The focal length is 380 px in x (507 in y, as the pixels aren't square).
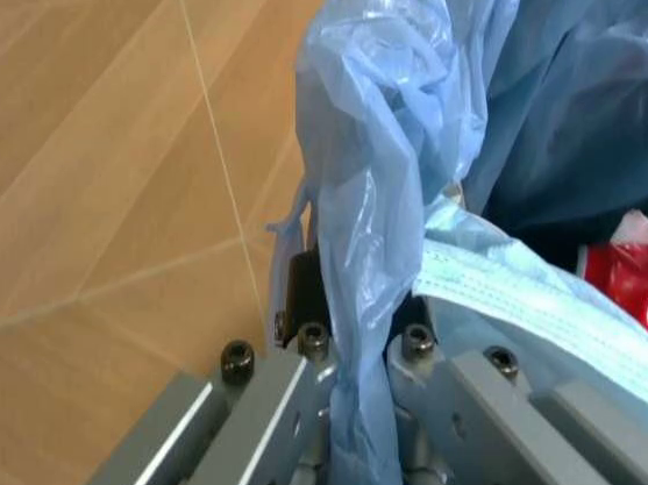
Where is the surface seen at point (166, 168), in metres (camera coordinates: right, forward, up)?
(-0.221, 0.520, 0.079)

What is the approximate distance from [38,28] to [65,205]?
26.1 cm

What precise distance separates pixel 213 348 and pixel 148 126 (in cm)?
27.2

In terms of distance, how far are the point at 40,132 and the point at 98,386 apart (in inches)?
11.57

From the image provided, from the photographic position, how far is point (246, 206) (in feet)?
1.707

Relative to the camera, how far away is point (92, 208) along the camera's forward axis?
0.480 meters

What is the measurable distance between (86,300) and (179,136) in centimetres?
21.1

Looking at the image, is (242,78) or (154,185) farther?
(242,78)

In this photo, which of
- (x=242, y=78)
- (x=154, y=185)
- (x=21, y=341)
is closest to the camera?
(x=21, y=341)

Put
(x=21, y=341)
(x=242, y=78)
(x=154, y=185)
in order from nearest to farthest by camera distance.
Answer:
(x=21, y=341) < (x=154, y=185) < (x=242, y=78)

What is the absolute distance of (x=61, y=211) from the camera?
471 mm

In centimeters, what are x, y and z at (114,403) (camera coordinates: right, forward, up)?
(-23.2, 40.5, -13.3)

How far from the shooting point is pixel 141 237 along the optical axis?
0.477m

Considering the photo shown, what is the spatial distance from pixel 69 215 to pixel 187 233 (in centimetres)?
15.1

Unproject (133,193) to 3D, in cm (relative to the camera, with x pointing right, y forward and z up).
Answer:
(-25.8, 49.7, 5.0)

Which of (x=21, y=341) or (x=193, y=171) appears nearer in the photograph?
(x=21, y=341)

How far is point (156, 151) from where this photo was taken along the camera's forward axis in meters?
0.527

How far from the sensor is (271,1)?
68.1 centimetres

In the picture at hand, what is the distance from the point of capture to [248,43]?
24.89 inches

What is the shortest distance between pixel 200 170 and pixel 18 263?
235mm

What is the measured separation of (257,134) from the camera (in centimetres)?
56.7

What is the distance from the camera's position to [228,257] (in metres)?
0.488

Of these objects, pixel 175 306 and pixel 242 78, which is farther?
pixel 242 78
